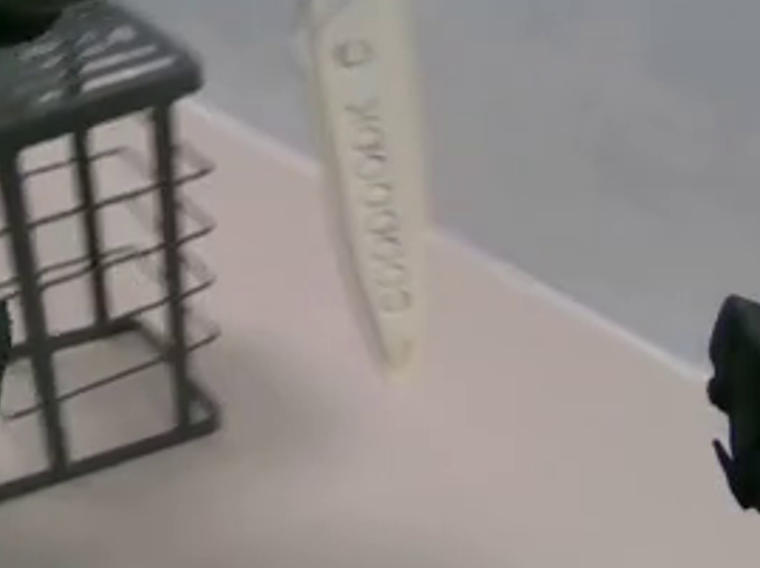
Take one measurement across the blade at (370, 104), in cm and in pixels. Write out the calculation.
True size ≈ 2.4 cm
Opposite edges: (316, 109), (417, 100)
Size in the image = sqrt((417 - 316)^2 + (109 - 100)^2) = 101 px
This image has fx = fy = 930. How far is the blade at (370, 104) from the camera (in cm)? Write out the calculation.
Distance from the camera = focal length * true size / size in the image = 930 * 2.4 / 101 = 22.1 cm
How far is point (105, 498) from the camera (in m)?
0.497
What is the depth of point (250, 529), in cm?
48.7
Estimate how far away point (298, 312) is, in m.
0.660
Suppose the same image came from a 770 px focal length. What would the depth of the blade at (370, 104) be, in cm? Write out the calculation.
Distance from the camera = focal length * true size / size in the image = 770 * 2.4 / 101 = 18.3 cm
